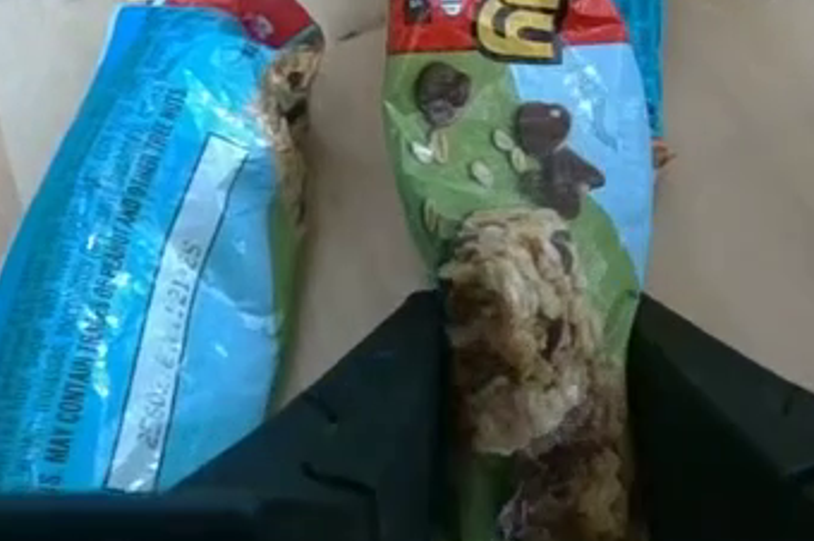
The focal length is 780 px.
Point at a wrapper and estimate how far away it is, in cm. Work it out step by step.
Position in the image: (140, 314)
Opposite edges: (29, 205), (293, 293)
Apparent span = √((293 - 29)² + (293 - 205)²) = 278 px
Real span ≈ 3.5 cm
Distance from the camera = focal length × real span / apparent span = 780 × 3.5 / 278 = 9.8 cm
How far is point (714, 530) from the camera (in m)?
0.071
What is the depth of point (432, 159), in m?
0.090
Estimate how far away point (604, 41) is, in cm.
9.6
